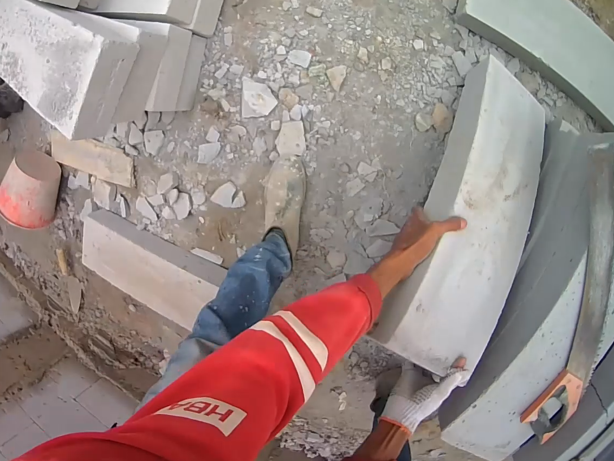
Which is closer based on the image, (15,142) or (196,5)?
(196,5)

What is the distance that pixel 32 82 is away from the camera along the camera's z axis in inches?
17.22

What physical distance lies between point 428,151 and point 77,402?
1448mm

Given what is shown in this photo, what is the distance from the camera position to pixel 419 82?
72.7 centimetres

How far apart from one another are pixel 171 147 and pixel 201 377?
754 millimetres

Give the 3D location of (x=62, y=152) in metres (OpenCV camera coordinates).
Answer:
(-0.889, -0.276, 0.957)

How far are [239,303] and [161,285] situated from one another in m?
0.412

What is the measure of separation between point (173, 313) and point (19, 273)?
1094mm

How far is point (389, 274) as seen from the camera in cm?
45.1

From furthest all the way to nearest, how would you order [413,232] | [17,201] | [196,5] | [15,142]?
[15,142] → [17,201] → [196,5] → [413,232]

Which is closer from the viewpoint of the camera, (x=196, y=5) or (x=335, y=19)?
(x=196, y=5)

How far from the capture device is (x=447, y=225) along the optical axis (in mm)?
471

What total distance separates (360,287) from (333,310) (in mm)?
57

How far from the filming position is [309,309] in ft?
1.223

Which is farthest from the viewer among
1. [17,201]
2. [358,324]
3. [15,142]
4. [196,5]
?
[15,142]

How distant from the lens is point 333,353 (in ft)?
1.217

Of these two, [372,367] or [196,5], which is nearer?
[196,5]

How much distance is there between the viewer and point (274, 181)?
2.654ft

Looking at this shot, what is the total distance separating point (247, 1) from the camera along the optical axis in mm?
705

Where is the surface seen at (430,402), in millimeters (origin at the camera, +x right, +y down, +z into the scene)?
(208, 265, 444)

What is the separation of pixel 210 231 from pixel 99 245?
39.7 cm

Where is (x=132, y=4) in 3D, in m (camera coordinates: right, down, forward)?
(-0.353, -0.493, 0.527)

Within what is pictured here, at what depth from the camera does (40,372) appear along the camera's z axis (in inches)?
37.18
